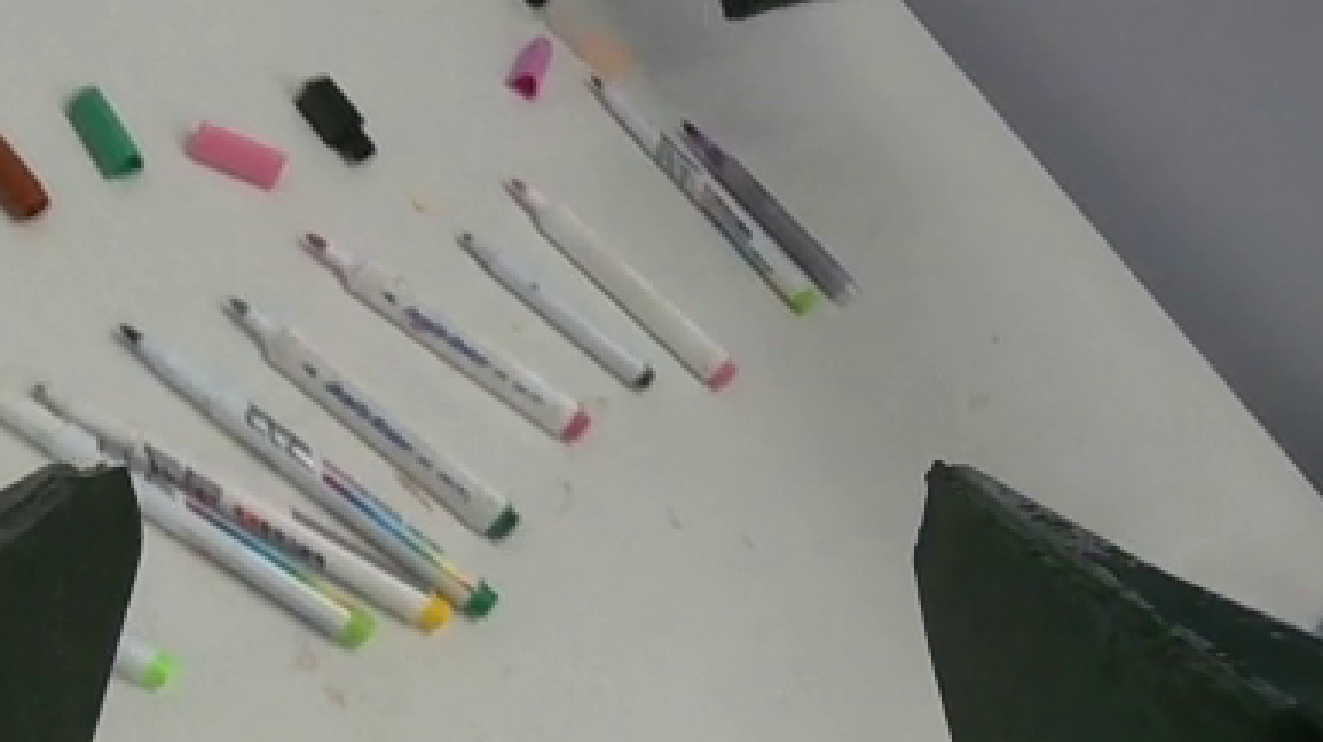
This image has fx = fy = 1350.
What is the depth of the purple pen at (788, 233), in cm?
58.4
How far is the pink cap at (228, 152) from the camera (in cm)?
43.6
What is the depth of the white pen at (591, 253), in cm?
50.6
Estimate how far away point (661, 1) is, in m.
0.651
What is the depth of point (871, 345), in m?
0.571
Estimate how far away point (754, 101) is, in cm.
63.9
